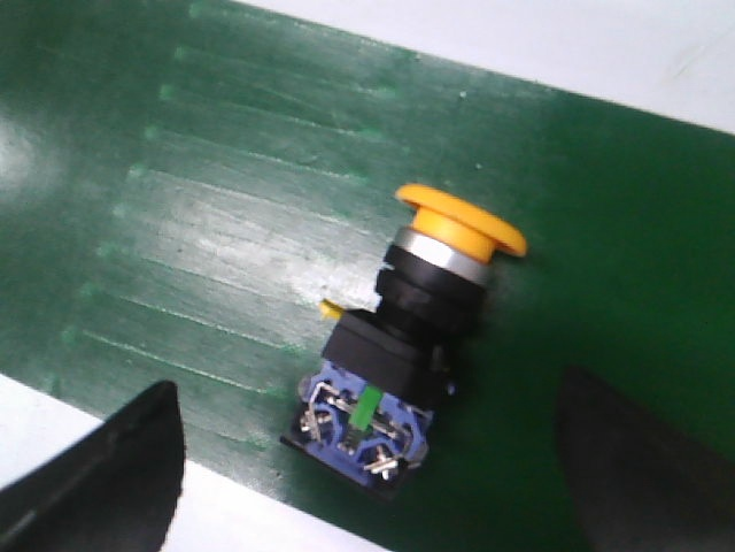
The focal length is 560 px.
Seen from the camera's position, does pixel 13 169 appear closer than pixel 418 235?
No

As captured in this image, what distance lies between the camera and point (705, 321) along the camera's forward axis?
0.157 m

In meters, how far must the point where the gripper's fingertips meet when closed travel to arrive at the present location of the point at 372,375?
0.031

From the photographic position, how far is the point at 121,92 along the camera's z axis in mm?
192

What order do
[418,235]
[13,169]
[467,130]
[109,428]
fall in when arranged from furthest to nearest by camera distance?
[13,169] > [467,130] > [418,235] > [109,428]

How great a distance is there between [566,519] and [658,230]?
8.5 cm

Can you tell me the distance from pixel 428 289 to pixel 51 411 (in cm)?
19.7

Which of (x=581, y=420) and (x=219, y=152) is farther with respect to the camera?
(x=219, y=152)

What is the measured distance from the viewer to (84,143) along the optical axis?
0.193 meters

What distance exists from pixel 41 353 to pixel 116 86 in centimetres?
9.2

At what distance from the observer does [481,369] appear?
0.540 feet

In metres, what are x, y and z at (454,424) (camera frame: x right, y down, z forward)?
(0.024, 0.047, 0.164)

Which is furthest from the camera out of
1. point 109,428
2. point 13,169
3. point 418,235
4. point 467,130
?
point 13,169

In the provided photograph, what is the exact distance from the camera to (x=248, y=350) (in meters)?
0.177

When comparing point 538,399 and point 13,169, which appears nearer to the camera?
point 538,399

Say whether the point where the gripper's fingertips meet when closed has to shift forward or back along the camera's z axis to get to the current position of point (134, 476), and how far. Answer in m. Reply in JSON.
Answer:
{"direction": "back", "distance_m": 0.024}

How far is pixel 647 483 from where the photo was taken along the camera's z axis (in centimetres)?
8.4

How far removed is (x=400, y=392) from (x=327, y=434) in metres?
0.031

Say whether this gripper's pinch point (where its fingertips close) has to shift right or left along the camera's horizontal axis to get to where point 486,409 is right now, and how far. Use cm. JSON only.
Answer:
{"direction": "right", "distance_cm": 3.3}

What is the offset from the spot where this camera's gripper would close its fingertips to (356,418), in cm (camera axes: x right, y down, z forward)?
(-0.5, 1.0, 3.7)

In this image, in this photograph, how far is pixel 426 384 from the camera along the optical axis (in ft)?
0.487

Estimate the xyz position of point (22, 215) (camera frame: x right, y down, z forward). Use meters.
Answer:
(-0.119, -0.016, 0.193)

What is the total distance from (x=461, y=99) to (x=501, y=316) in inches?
2.65

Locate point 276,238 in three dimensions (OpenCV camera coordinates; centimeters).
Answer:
(-3.1, -0.8, 18.0)

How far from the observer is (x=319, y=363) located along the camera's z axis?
0.565 feet

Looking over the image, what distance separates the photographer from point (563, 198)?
166 mm

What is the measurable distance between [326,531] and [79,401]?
0.112 metres
